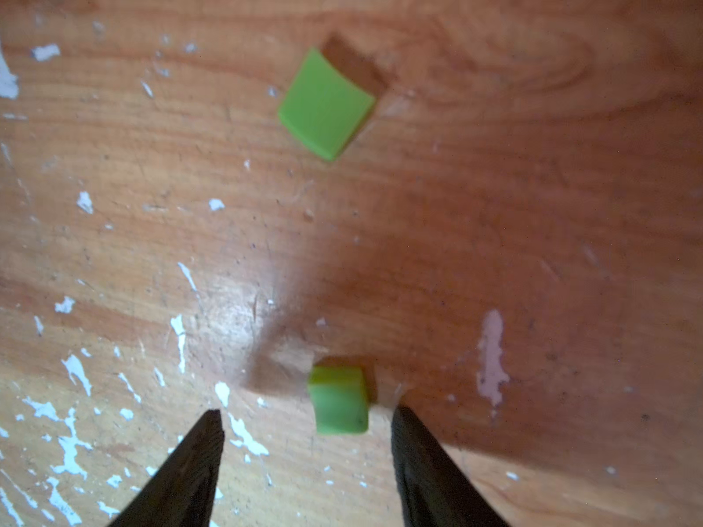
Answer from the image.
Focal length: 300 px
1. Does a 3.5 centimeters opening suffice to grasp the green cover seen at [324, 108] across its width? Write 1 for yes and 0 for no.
1
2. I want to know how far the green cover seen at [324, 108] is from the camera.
approximately 7.0 centimeters
